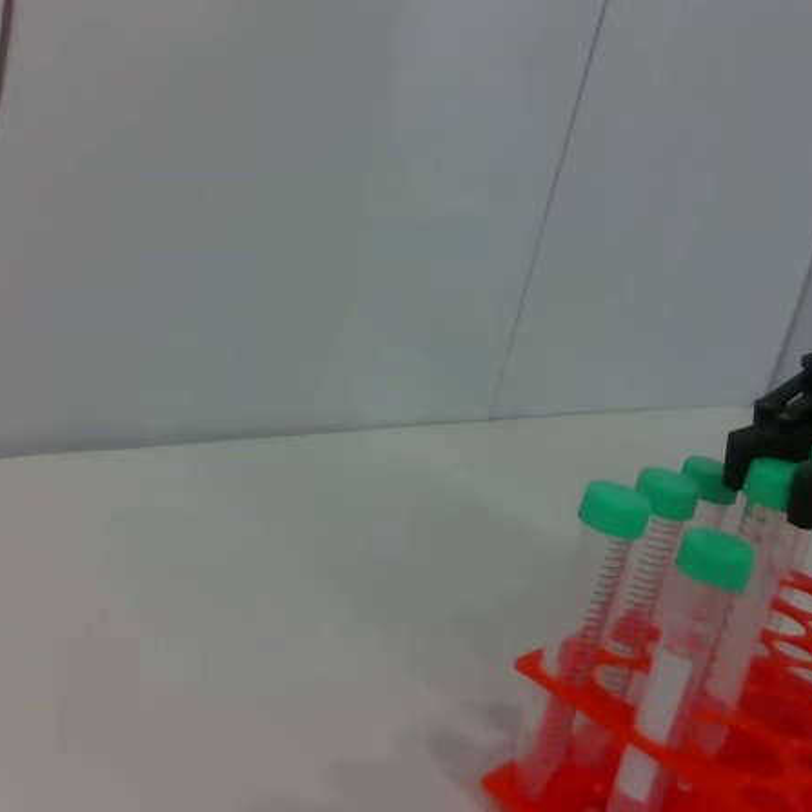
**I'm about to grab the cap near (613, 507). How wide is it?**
2.1 cm

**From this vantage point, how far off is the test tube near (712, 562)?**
31.4 cm

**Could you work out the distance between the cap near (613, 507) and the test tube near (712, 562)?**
4.0 cm

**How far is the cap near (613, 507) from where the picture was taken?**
34.6 cm

